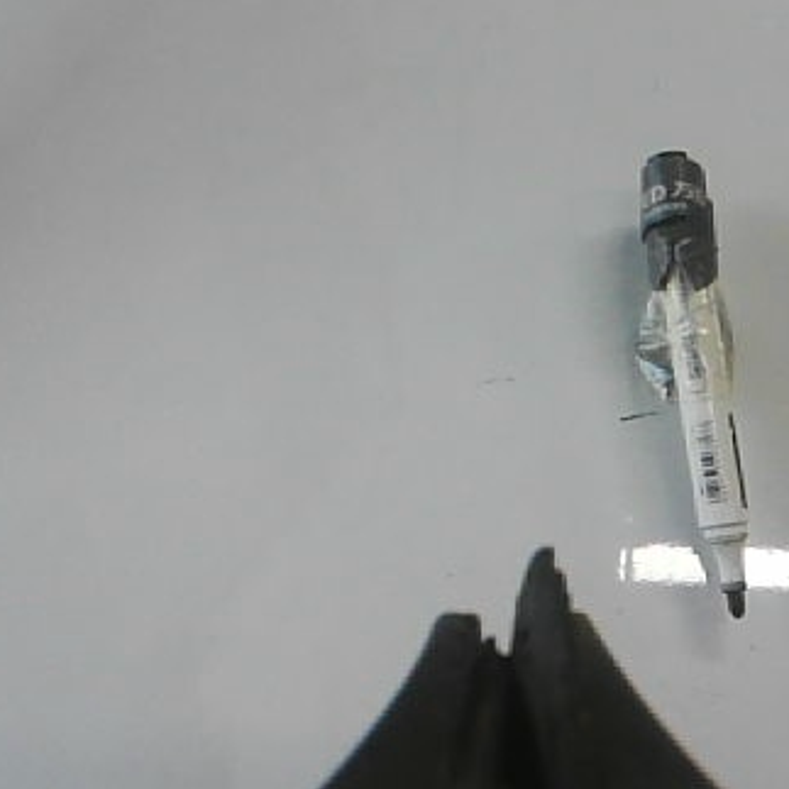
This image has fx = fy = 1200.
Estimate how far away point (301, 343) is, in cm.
37.3
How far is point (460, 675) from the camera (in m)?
0.097
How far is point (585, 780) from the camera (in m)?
0.082
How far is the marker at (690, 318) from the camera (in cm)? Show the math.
True span ≈ 13.6 cm
Opposite edges: (667, 152), (731, 614)
Span in pixels = √((731 − 667)² + (614 − 152)²) = 466 px
Distance from the camera = focal length × true span / span in pixels = 1200 × 13.6 / 466 = 35.0 cm
